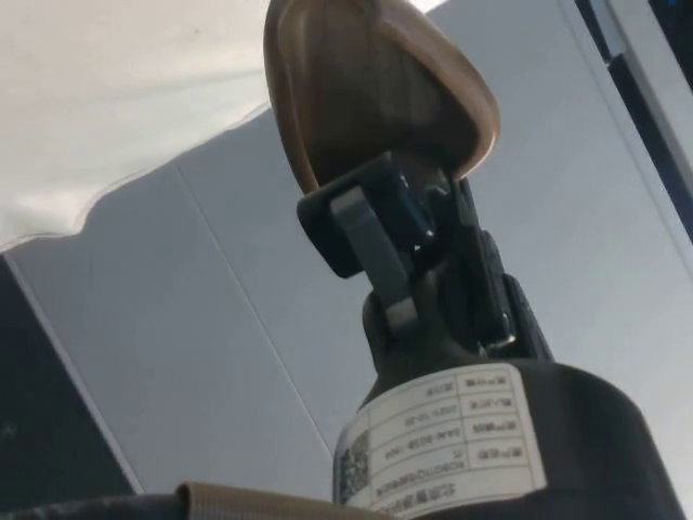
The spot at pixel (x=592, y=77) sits 1.21 m from the camera.
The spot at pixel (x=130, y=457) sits 1.40 m from the camera.
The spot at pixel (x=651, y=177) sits 1.24 m from the camera.
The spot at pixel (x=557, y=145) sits 1.23 m from the camera.
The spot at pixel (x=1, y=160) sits 0.45 m from the camera.
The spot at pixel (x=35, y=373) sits 1.36 m from the camera.
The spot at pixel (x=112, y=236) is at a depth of 1.30 m.
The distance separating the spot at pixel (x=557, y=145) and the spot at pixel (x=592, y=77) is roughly 0.13 m.
